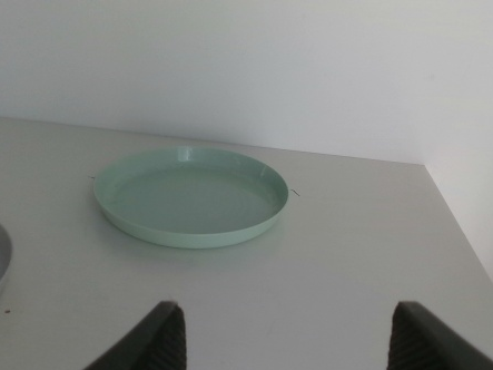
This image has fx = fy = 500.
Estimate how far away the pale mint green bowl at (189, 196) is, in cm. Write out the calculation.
True span ≈ 17.9 cm
Edges: (96, 197), (287, 197)
Span in the image = 287 − 96 = 191 px
Distance = focal length × true span ÷ span in the image = 500 × 17.9 ÷ 191 = 46.9 cm
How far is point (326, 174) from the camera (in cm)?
59.1
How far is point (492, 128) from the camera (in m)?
0.624
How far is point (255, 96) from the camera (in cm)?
61.7
